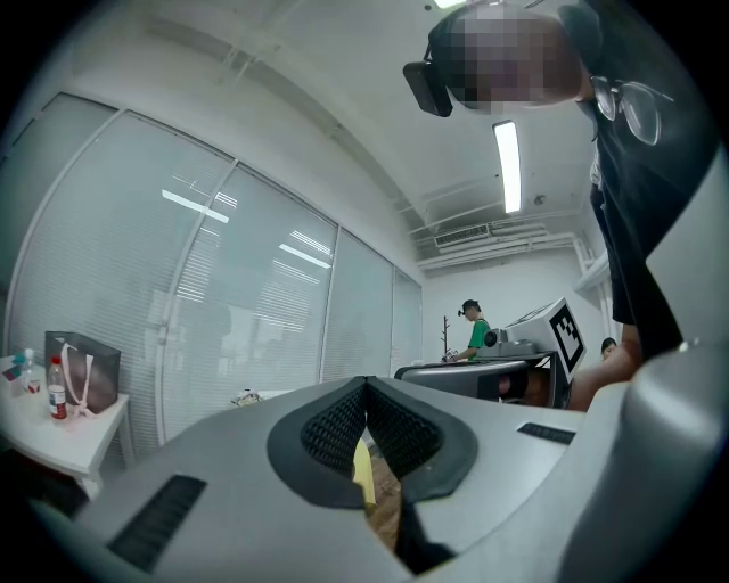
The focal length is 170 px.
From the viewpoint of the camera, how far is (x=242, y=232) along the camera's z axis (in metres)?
0.97

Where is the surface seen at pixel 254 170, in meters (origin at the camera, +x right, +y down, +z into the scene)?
(-0.838, -0.930, 1.004)

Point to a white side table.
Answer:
[63,427]

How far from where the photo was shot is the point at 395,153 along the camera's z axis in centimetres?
181.3

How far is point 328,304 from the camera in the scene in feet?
4.80

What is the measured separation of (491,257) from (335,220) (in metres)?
3.00

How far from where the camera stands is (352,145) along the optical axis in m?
1.81

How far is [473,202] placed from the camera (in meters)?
2.34

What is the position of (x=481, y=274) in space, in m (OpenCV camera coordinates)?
(2.200, -0.337, 2.895)

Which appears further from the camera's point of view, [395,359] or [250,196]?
[395,359]

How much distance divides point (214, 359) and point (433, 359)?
3.09 m

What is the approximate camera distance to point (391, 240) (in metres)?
2.49

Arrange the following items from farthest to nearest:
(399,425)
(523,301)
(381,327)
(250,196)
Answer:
(523,301) → (381,327) → (250,196) → (399,425)

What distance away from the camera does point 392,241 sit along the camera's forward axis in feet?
8.26

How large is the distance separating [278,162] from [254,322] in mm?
1326

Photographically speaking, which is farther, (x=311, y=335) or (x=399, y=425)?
(x=311, y=335)

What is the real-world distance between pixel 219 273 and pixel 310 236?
791 millimetres

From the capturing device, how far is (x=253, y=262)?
1.03 metres
